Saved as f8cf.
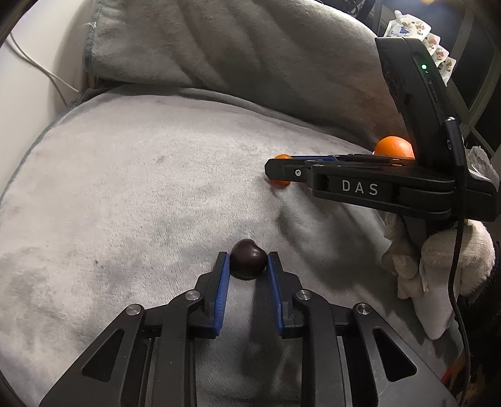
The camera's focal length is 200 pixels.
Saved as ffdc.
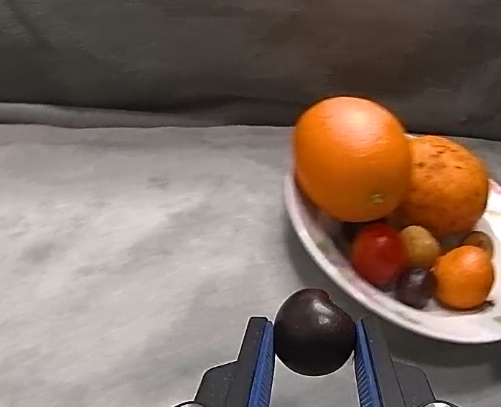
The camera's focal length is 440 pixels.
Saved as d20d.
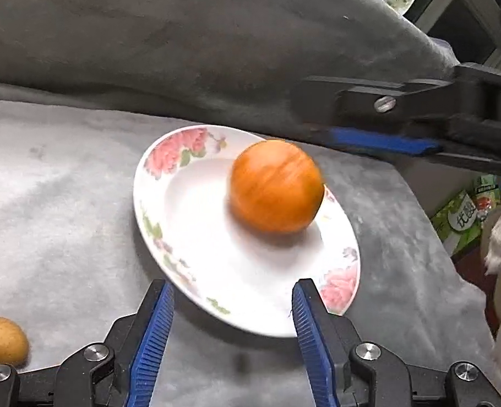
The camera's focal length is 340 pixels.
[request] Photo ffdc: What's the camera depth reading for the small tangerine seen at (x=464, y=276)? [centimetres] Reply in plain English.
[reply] That's 21.9 centimetres.
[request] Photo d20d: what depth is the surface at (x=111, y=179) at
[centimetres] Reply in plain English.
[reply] Maybe 22.8 centimetres.
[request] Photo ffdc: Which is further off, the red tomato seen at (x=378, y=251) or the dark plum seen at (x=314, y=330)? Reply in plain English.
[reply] The red tomato is farther.
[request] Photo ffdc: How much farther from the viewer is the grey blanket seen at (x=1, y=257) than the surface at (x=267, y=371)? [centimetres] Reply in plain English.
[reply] It's 10.8 centimetres deeper.
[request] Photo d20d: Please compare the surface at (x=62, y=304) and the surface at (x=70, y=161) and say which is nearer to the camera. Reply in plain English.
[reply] The surface at (x=62, y=304) sits closer.
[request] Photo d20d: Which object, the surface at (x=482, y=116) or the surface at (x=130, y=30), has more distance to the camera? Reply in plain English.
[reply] The surface at (x=130, y=30) is the farther one.
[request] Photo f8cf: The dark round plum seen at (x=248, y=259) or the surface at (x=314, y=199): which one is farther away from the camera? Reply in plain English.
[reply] The surface at (x=314, y=199).
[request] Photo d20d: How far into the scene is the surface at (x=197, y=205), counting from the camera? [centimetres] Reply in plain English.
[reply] Roughly 24.7 centimetres from the viewpoint.
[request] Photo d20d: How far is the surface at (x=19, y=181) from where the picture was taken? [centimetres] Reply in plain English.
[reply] Around 18.8 centimetres.
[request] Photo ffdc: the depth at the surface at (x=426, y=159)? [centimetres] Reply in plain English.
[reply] About 25.2 centimetres from the camera.
